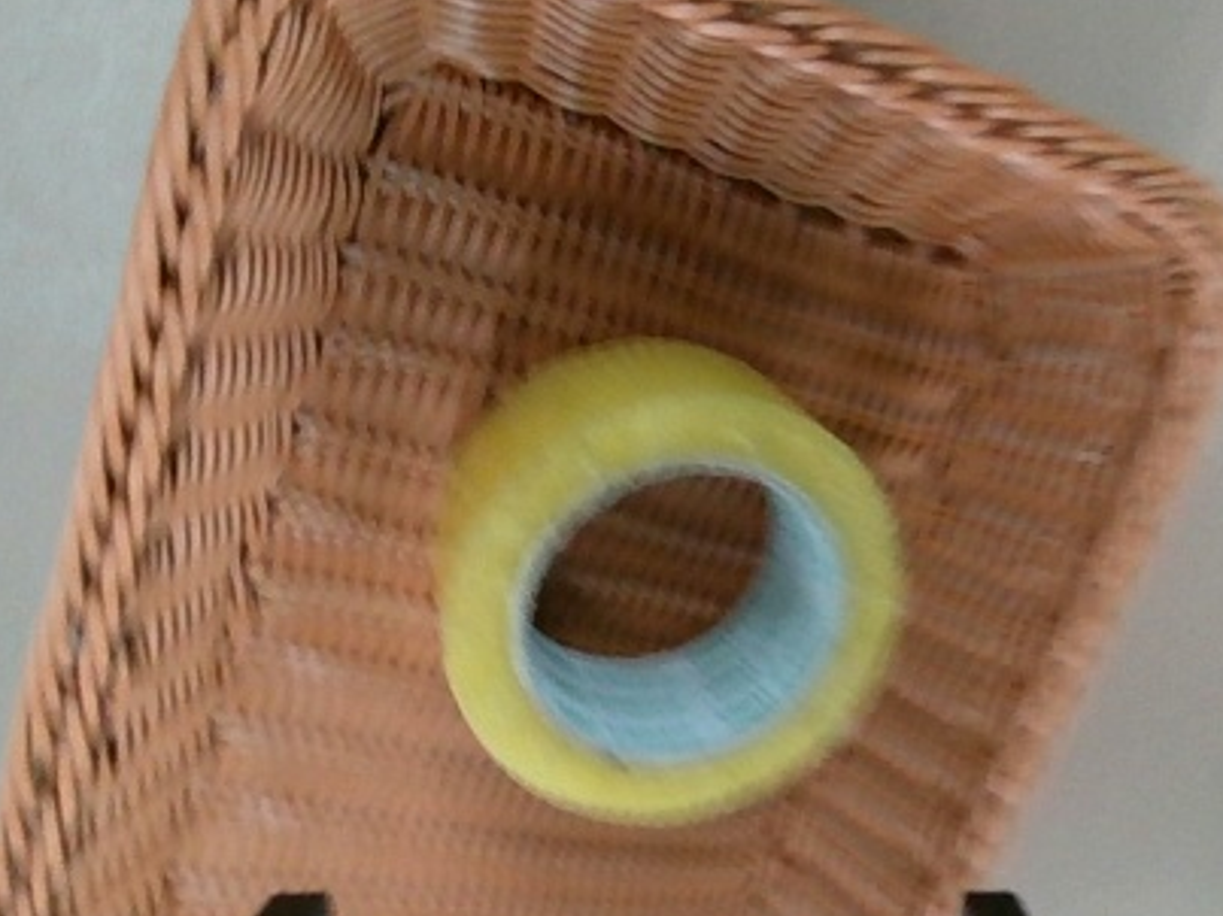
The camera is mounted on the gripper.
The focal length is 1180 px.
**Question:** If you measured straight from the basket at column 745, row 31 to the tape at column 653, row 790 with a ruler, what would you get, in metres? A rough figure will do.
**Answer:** Approximately 0.18 m

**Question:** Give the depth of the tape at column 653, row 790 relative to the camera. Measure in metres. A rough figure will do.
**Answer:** Approximately 0.29 m

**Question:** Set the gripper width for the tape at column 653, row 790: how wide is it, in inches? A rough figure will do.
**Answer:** Approximately 4 in

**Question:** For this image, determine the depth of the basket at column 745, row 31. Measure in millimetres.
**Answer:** Approximately 230 mm

